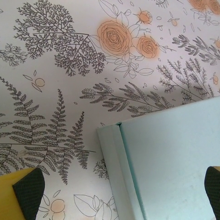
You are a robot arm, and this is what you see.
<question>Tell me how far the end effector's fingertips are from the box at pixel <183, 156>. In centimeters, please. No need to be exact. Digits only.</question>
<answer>8</answer>
